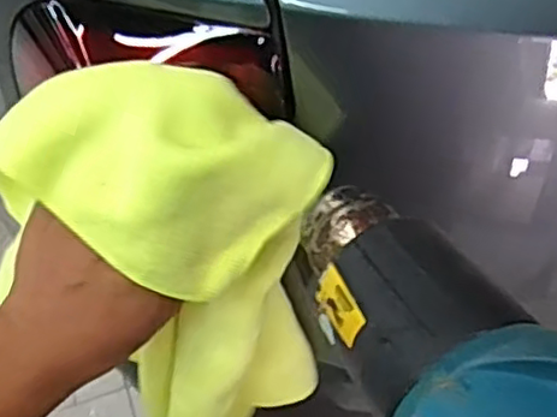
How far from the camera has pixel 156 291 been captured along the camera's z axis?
1.197ft

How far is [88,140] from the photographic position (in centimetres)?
34.5

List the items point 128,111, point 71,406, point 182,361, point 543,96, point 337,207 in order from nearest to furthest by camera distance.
point 337,207
point 128,111
point 182,361
point 543,96
point 71,406

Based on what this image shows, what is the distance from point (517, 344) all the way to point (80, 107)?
0.23m

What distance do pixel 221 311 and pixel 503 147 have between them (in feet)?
0.84

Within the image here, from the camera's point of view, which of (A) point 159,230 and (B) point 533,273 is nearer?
(A) point 159,230

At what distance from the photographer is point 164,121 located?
0.34 metres

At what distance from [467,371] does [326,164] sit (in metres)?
0.18

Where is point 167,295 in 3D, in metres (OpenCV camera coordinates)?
(-0.054, 0.042, 0.368)

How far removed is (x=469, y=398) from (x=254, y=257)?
192mm

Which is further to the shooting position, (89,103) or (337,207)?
(89,103)

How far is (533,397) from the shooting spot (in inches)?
8.07

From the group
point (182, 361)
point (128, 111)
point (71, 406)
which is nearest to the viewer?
point (128, 111)

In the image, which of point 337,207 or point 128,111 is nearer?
point 337,207

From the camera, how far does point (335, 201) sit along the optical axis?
0.29 m

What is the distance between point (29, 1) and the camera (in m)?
0.38

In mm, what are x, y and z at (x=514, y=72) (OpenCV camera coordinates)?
(166, -96, 535)

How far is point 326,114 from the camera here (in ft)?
1.29

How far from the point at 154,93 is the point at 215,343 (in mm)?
176

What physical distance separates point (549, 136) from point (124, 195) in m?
0.33

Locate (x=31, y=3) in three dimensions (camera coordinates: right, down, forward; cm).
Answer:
(-12.6, -10.5, 38.0)

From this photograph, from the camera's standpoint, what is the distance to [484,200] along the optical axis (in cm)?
57.8

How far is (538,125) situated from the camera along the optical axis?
536mm
